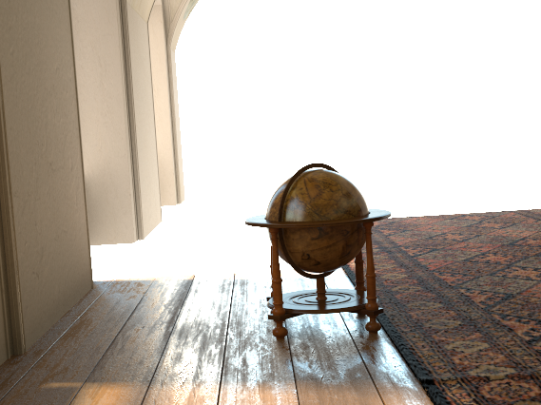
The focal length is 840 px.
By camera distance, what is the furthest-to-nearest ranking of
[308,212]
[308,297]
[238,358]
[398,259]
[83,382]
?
[398,259] → [308,297] → [308,212] → [238,358] → [83,382]

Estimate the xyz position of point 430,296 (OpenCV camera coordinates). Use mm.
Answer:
(1572, 925, 8382)

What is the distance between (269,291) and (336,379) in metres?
3.49

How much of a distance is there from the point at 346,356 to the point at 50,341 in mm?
2731

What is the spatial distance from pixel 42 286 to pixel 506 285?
182 inches

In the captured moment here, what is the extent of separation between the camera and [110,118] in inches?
562

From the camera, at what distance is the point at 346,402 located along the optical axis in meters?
5.33

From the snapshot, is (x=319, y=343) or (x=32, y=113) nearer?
(x=319, y=343)

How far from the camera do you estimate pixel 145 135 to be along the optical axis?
1621cm

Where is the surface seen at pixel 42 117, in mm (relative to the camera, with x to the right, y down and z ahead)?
(-2248, -838, 8227)

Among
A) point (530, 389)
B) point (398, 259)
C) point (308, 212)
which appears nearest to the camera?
point (530, 389)

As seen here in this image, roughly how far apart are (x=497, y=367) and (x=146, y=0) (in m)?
12.8

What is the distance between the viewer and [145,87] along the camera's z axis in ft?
54.7

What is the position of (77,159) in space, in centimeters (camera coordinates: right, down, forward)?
(-225, -50, 975)

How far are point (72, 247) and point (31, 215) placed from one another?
1639 millimetres

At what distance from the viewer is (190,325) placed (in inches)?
306

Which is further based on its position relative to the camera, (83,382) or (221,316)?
(221,316)

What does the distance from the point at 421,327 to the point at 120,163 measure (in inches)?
329

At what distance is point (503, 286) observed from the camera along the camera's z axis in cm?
868

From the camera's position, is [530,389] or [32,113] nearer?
[530,389]

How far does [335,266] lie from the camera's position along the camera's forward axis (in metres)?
7.24

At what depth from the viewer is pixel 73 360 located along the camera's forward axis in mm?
6713

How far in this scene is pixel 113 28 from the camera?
14147mm
